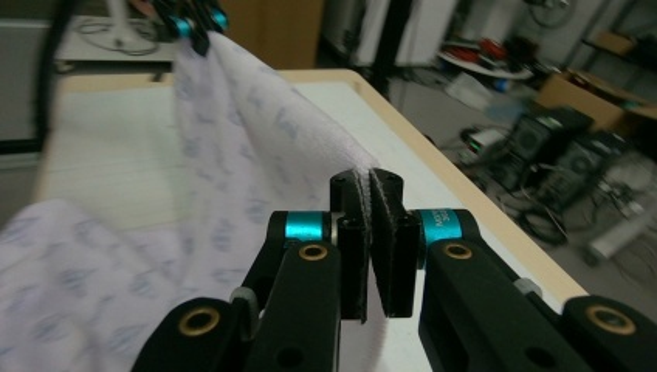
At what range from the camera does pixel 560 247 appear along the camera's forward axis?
1406 mm

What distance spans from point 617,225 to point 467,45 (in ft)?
6.027

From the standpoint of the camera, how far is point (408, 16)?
1240 millimetres

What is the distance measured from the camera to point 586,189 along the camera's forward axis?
5.195 feet

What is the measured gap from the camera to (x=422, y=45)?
2564 mm

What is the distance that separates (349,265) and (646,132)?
286.3 cm

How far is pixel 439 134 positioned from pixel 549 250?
36.55 inches

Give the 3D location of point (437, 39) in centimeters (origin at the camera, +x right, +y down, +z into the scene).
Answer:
(84.2, -112.2, 257.7)

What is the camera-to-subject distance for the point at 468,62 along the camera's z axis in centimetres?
269.3

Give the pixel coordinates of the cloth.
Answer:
(233, 155)

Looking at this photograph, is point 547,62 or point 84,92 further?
point 547,62

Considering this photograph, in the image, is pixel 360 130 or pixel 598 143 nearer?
pixel 360 130

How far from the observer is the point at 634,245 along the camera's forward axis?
1.492m

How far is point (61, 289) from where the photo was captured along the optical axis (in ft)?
0.973

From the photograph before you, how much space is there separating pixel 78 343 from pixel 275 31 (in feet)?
6.250

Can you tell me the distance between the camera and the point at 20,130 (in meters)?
1.542

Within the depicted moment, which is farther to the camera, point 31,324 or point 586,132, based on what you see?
point 586,132

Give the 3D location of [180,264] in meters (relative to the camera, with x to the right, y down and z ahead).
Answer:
(-0.144, 0.077, 0.328)
